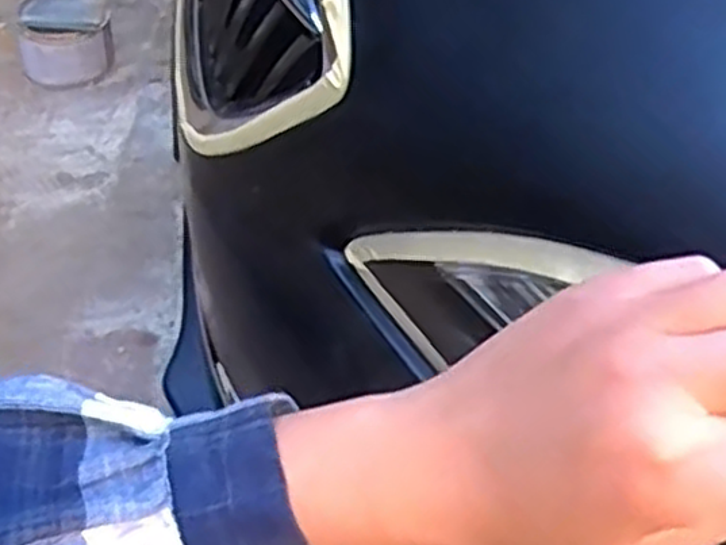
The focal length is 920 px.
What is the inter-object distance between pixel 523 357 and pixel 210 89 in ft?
1.350

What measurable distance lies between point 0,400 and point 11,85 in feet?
3.870

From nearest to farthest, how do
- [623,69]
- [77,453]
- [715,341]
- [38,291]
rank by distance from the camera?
1. [715,341]
2. [77,453]
3. [623,69]
4. [38,291]

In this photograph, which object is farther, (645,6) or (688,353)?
(645,6)

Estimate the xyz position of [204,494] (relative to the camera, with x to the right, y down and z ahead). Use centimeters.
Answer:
(-5.3, 7.3, 30.5)

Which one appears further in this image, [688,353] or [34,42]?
[34,42]

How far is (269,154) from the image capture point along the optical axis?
1.710ft

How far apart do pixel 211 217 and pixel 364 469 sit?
36.1cm

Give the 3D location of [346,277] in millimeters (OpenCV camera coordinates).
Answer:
(-11, 3, 516)

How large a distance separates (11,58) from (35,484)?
1275 mm

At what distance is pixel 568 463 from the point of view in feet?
0.917

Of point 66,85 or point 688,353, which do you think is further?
point 66,85

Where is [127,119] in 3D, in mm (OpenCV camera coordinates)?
(-365, -237, 1379)

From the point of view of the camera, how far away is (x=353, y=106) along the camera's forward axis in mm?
442

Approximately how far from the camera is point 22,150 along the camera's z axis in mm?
1310

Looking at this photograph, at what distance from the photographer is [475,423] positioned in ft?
0.999

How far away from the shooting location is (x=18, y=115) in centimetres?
134.8

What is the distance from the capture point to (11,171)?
4.168 feet

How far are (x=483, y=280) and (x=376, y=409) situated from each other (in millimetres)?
123

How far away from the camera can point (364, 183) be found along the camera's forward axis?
466 millimetres

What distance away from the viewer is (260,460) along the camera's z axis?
12.15 inches

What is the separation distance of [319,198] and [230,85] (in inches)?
6.45

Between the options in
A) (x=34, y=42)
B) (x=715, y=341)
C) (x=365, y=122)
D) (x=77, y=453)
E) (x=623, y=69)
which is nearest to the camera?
(x=715, y=341)
